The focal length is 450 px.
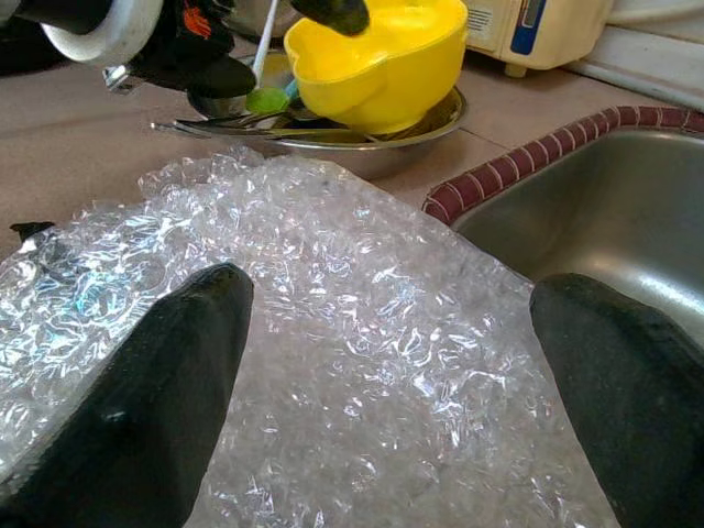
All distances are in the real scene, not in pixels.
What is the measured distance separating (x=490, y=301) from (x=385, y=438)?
0.04 m

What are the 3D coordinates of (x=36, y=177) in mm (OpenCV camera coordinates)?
(-164, -42, 225)

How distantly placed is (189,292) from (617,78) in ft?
1.42

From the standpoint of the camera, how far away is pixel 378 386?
0.10 meters

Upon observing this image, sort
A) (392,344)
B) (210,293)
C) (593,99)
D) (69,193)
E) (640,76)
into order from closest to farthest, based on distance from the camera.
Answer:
(210,293)
(392,344)
(69,193)
(593,99)
(640,76)

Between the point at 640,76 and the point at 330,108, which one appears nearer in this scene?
the point at 330,108

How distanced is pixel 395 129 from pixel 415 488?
199mm

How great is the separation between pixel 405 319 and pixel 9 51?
1.219ft

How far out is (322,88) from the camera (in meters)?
0.22

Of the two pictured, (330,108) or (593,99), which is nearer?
(330,108)

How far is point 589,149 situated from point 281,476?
32.6 cm

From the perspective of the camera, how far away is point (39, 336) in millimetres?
115

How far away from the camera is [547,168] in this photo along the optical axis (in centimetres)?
29.0

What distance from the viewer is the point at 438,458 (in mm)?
92

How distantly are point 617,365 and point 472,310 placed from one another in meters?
0.04

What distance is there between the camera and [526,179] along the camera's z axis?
0.27 metres

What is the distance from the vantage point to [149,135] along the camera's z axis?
0.27m

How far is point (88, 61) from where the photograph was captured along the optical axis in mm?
160

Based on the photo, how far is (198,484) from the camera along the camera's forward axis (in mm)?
73

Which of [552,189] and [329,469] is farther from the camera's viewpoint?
[552,189]

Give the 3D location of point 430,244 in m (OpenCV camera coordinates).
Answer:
(0.023, -0.004, 0.130)

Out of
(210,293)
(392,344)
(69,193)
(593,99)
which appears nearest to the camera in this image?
(210,293)

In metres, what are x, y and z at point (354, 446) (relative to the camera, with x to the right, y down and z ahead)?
(0.001, 0.041, 0.095)
